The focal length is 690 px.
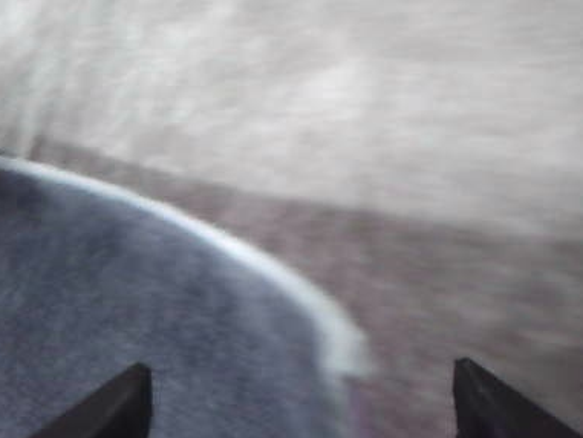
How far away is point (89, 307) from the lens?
0.219m

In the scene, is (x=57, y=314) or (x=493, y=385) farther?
(x=57, y=314)

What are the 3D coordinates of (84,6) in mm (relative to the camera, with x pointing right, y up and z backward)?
(-77, 79, -261)

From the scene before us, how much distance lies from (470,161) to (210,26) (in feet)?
0.334

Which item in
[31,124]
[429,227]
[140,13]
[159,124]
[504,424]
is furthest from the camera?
[31,124]

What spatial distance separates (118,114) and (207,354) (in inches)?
3.69

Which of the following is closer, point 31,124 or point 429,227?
point 429,227

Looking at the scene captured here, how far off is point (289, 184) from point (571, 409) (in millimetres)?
85

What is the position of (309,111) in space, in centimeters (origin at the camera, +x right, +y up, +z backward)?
(0.5, 2.8, -17.6)

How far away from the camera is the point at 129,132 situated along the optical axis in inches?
8.89

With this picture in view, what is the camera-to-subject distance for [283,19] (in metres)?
0.190

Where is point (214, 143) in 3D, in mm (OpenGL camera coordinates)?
(-22, 22, -197)

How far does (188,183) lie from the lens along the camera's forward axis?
20.1 cm

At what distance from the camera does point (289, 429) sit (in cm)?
15.9

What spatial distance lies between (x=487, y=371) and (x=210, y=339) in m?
0.082

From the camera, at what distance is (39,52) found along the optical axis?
0.277 meters

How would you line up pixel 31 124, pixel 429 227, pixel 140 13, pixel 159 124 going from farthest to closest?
pixel 31 124
pixel 140 13
pixel 159 124
pixel 429 227

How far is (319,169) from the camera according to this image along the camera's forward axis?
170 millimetres

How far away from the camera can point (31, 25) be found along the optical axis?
0.941 ft

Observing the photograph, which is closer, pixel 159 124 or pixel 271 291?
pixel 271 291

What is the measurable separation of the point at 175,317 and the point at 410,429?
0.078 metres

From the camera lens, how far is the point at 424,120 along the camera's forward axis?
15.3cm

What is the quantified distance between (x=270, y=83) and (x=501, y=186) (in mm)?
75
